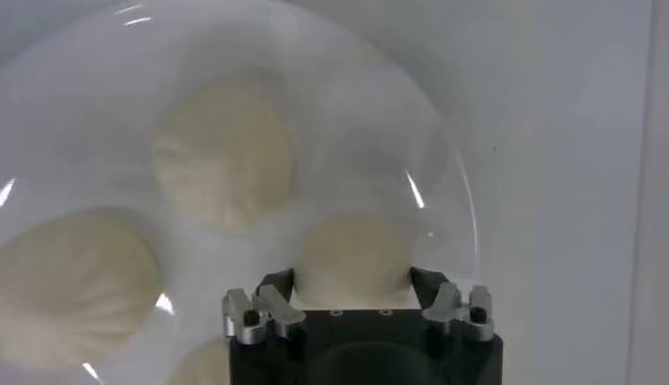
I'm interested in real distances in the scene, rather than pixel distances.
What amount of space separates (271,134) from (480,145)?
153 millimetres

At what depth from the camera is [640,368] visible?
0.966ft

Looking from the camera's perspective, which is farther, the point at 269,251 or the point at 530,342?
the point at 530,342

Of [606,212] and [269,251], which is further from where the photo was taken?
[606,212]

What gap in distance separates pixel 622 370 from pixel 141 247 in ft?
1.292

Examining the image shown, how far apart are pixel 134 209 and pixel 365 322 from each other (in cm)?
14.9

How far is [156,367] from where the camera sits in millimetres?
209

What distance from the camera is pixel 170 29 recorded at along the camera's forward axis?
0.622 feet

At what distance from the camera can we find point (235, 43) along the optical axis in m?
0.201

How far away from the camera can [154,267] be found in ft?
0.673

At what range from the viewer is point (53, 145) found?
0.188 metres

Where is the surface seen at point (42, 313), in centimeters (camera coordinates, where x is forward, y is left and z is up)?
(17.8, 15.4, -5.9)

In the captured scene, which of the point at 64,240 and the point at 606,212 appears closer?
the point at 64,240

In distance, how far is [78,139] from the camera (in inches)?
7.56

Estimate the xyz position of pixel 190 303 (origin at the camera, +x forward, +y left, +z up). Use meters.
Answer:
(0.213, 0.091, -0.065)

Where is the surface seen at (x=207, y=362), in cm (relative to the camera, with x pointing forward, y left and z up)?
(21.5, 8.2, -10.3)

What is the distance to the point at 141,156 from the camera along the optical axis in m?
0.202

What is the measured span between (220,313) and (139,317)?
0.045 m

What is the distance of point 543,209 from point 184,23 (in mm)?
280

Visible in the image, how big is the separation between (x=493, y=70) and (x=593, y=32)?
98 mm

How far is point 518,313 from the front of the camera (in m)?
0.268
